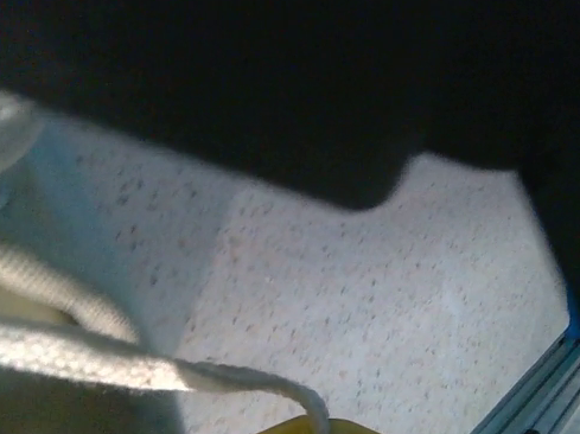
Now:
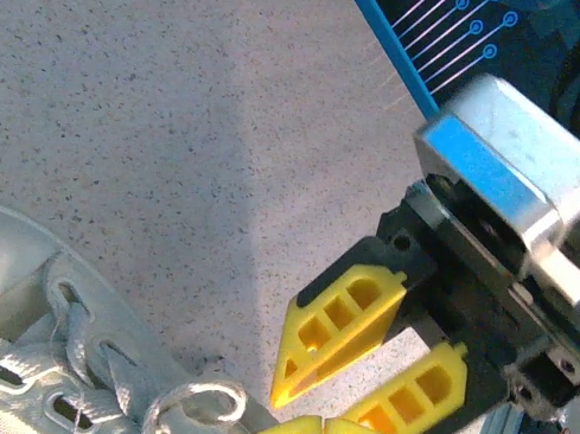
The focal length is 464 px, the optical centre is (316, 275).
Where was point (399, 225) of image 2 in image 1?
moved
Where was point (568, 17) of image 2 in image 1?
out of view
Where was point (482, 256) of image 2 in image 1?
out of view
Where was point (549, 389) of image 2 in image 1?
moved
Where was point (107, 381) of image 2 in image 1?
out of view
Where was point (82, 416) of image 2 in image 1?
out of view
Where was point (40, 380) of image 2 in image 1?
out of view
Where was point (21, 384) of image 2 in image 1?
out of view
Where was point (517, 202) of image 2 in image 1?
out of view
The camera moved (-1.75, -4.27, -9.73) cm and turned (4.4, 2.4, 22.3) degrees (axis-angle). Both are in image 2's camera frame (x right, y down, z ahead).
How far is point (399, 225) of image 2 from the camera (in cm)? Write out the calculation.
Same point in image 1: it moved, so can't triangulate
Depth ≈ 17.5 cm
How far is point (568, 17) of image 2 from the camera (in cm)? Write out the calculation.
Same point in image 1: out of view, so can't triangulate
Depth ≈ 55.7 cm
